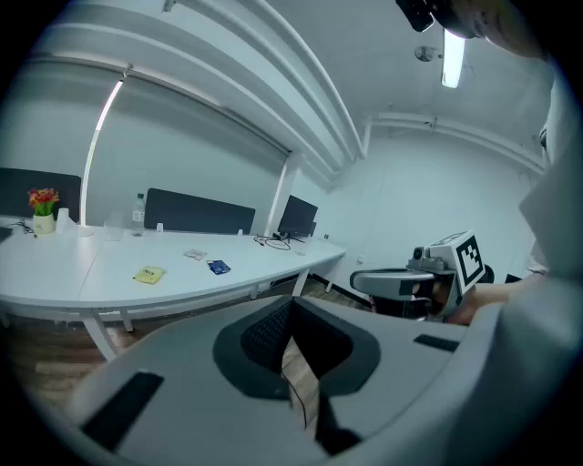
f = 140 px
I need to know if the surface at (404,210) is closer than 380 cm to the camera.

Yes.

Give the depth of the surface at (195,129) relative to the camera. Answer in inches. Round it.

31 in.

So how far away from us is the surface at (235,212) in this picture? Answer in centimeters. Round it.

102 cm.

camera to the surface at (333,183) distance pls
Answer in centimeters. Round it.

228 cm.

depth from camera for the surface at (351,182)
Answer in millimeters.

2116 mm.

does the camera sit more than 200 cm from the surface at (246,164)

No.

